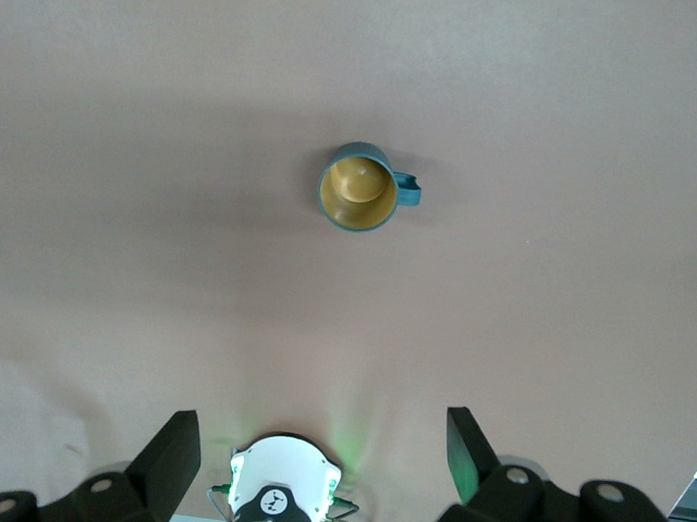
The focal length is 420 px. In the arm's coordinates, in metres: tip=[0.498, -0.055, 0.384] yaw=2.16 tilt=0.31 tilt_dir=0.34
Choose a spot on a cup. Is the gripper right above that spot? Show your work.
Cup: at (362, 190)
Where the gripper would land: (362, 187)
Error right in the image ≈ -0.001 m
Error up in the image ≈ -0.004 m
Image right, in the arm's axes = (cos(yaw), sin(yaw)) = (cos(2.16), sin(2.16)) = (-0.556, 0.831)
Image up, in the arm's axes = (-sin(yaw), cos(yaw)) = (-0.831, -0.556)
Move = error right × image right + error up × image up = -0.001 × (-0.556, 0.831) + (-0.004) × (-0.831, -0.556) = (0.004, 0.001) m
New position = tip + move = (0.498, -0.055) + (0.004, 0.001) = (0.502, -0.054) m
Distance to move = √(0.004² + 0.001²) = 0.004 m
Lined up (within 0.02 m)? 0.004 < 0.02, so yes
